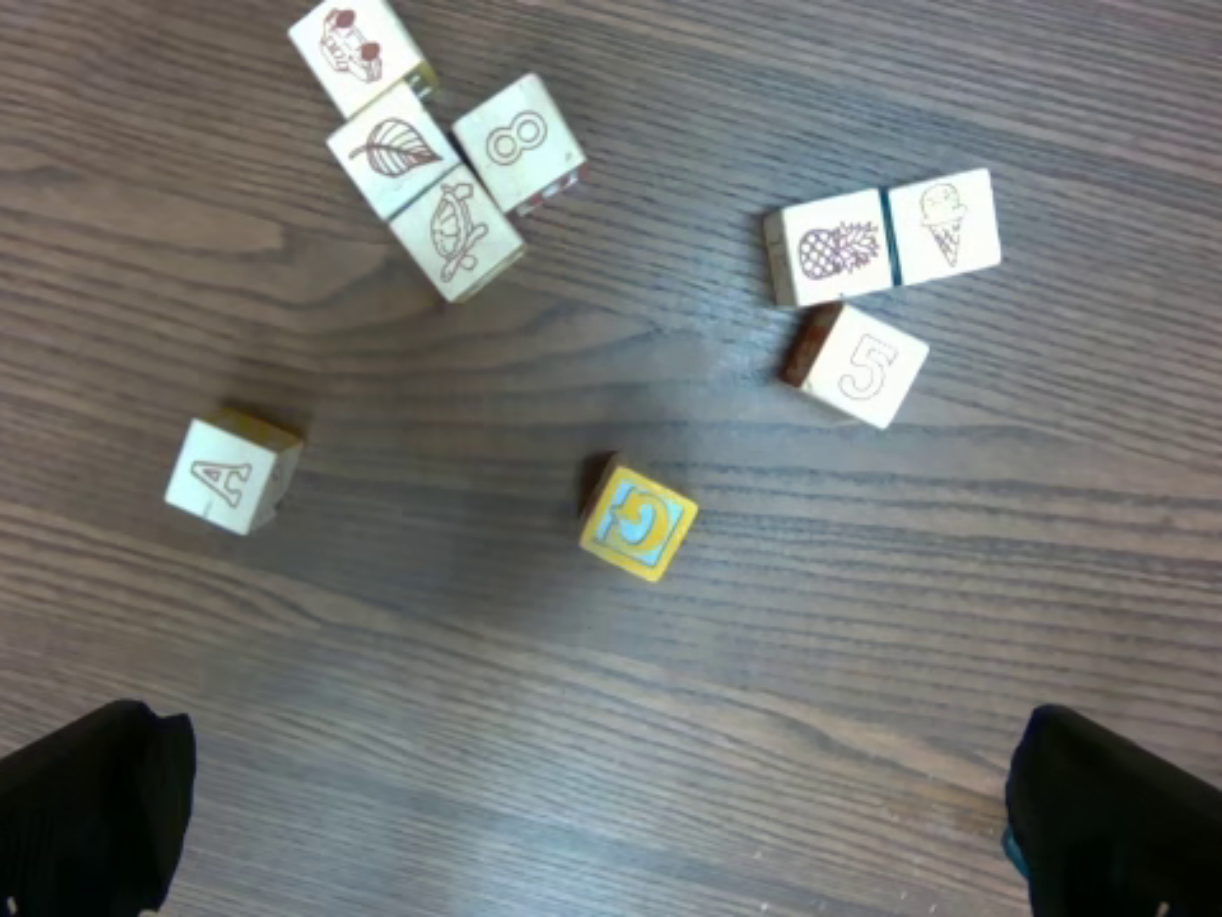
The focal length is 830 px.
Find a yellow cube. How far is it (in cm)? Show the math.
Position in the image: (642, 513)
Opposite edges: (591, 499), (679, 545)
Apparent span = √((679 − 591)² + (545 − 499)²) = 99 px
True span ≈ 3.2 cm
Distance from the camera = focal length × true span / apparent span = 830 × 3.2 / 99 = 26.8 cm
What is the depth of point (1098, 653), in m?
0.301
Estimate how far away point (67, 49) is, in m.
0.274
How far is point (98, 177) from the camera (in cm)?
28.1
